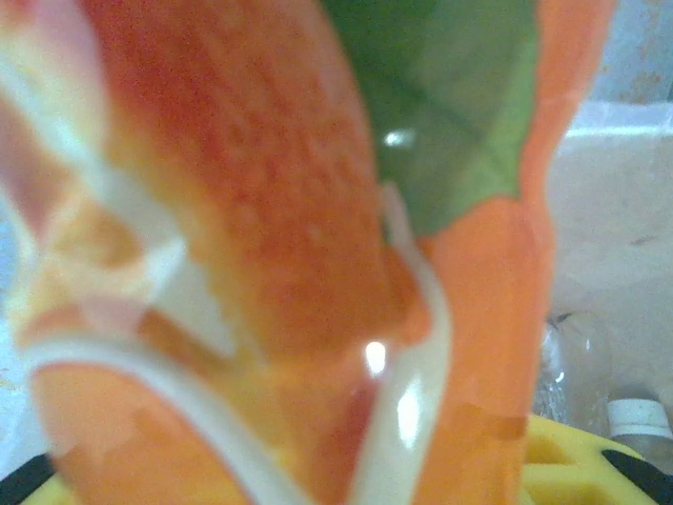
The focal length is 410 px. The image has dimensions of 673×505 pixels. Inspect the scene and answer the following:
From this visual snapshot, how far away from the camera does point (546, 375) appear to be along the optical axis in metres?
0.210

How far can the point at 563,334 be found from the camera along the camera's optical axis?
0.684 feet

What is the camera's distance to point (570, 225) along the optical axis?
0.154 metres

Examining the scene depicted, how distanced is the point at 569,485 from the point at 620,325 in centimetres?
16.2

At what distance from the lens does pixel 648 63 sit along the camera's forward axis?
0.401 meters

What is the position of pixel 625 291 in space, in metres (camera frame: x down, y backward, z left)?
(0.018, -0.169, -0.118)

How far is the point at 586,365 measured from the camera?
8.68 inches

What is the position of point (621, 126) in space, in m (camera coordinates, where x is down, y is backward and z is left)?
(-0.036, -0.118, -0.082)

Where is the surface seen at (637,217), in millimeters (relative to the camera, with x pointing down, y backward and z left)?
(-11, -138, -101)

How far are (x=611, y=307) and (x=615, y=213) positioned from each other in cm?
6.1

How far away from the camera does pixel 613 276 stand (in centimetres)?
16.6

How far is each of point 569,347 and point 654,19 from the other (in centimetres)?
33.6

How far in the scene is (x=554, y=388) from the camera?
21.4 centimetres

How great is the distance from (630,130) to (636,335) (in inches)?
4.52

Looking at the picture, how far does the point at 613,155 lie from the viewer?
12.3 cm

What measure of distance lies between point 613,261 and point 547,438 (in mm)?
122

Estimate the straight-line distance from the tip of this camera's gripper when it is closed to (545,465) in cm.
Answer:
4.6

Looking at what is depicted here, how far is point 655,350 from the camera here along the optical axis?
19.0 cm

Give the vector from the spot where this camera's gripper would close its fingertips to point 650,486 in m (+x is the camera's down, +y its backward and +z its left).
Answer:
(-0.004, 0.039, -0.041)
